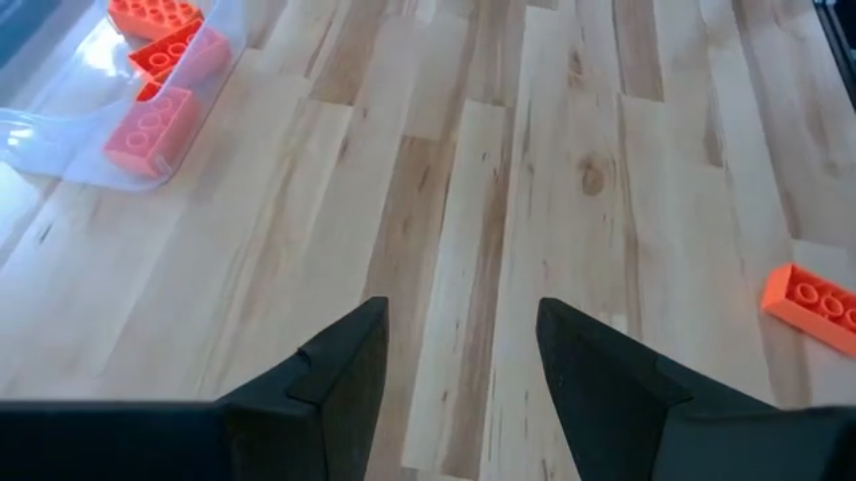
The lateral and vertical move bringing the gripper in line with the orange brick at (147, 19) is two hundred thirty-three millimetres left and one hundred seven millimetres up.
In the gripper's forward direction, the gap from the tips to the orange brick at (147, 19) measures two hundred seventy-nine millimetres.
The distance from the fingertips to the orange block at (804, 299) is two hundred eighty-three millimetres.
